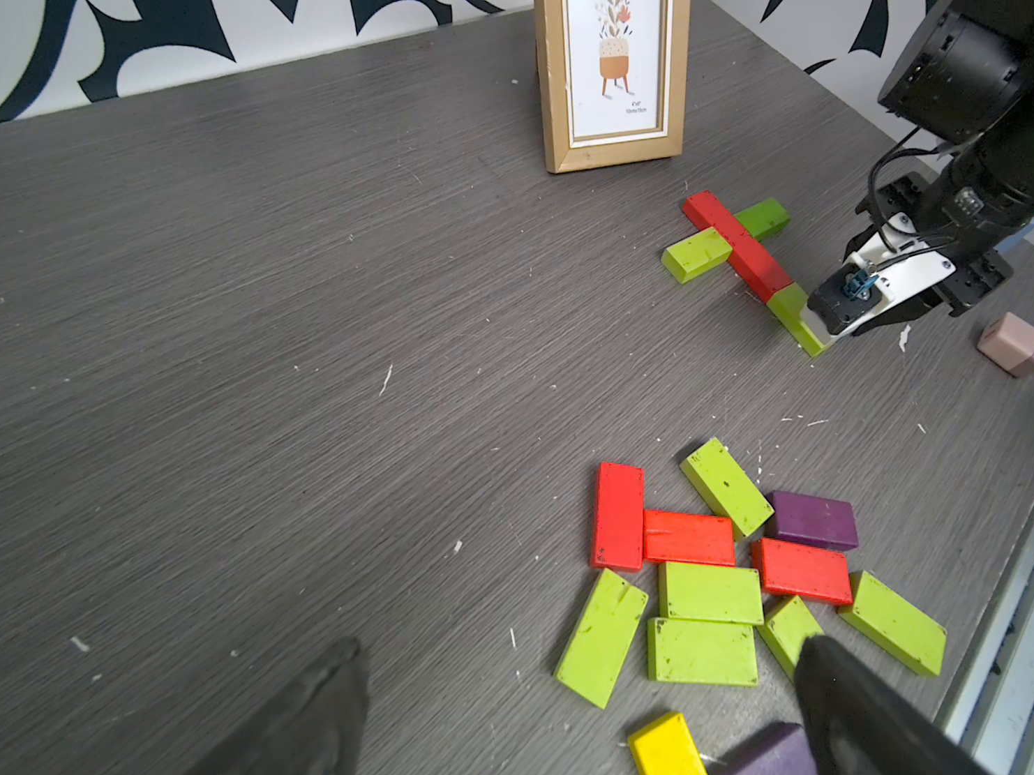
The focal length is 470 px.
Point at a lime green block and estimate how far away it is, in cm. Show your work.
Pixel: (900, 629)
Endpoints: (879, 645), (909, 604)
Size in pixels = √((909 - 879)² + (645 - 604)²) = 51 px
Real size ≈ 3.2 cm
Depth = focal length × real size / size in pixels = 470 × 3.2 / 51 = 29.5 cm
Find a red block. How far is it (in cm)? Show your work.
Pixel: (802, 570)
Endpoints: (753, 563), (848, 579)
Size in pixels = √((848 - 753)² + (579 - 563)²) = 96 px
Real size ≈ 6.1 cm
Depth = focal length × real size / size in pixels = 470 × 6.1 / 96 = 29.9 cm
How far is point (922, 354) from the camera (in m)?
0.42
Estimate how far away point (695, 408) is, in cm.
35.0
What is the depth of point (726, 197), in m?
0.47
